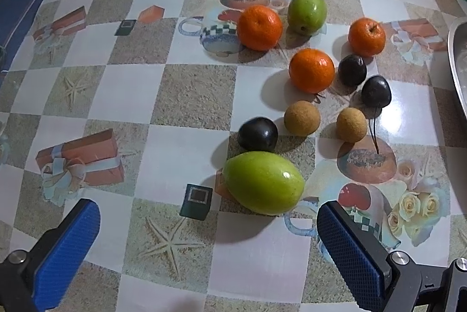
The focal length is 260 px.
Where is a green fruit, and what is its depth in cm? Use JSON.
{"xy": [264, 182], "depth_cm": 15.0}
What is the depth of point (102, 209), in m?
0.193
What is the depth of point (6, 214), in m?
0.204
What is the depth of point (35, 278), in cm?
5.4
